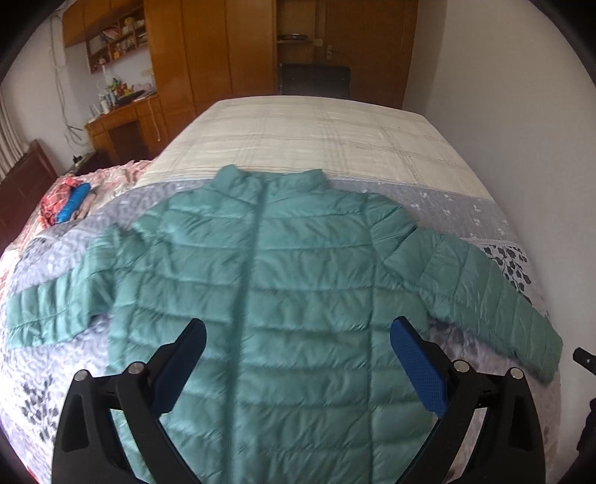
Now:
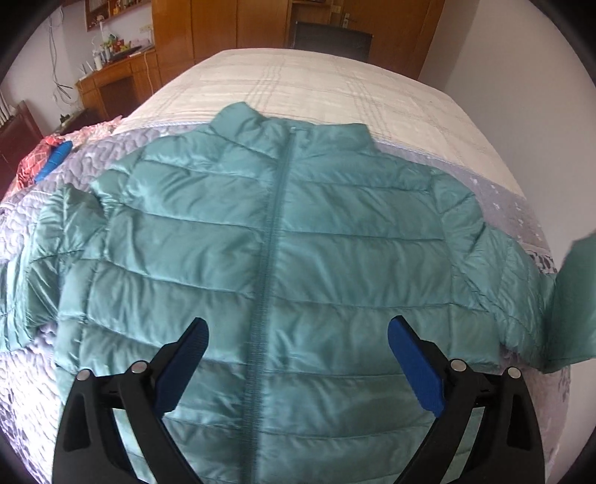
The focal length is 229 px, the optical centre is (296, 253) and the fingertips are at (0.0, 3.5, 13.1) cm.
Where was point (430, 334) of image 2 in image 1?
[354, 307]
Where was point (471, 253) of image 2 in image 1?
[395, 251]
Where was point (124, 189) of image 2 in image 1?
[158, 228]
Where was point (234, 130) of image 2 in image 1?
[228, 186]
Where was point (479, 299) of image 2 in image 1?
[401, 282]
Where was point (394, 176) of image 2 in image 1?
[333, 206]
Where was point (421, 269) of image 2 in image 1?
[348, 264]
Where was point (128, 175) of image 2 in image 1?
[160, 219]
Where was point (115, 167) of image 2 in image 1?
[149, 213]
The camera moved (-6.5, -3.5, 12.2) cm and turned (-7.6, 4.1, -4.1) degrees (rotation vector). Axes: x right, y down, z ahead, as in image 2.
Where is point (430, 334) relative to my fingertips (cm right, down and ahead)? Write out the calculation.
Match in image 1: (354, 307)
Lens distortion: too large to triangulate
Depth ≈ 15.7 cm
Right of the camera ≈ 11.1 cm
Down from the camera ≈ 6.6 cm
Offset = (right, down, depth) − fingertips = (11.1, 6.6, 15.7) − (0.0, 3.5, 13.1) = (11.1, 3.1, 2.6) cm
Between the fingers? no
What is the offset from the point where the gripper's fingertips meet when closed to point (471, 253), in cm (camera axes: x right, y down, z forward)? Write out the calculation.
Match in image 1: (395, 251)
Lens distortion: too large to triangulate
Depth ≈ 19.0 cm
Right of the camera ≈ 18.5 cm
Down from the camera ≈ 0.0 cm
Offset = (right, down, depth) − fingertips = (18.5, 0.0, 19.0) − (0.0, 3.5, 13.1) = (18.5, -3.5, 5.9) cm
Between the fingers? no
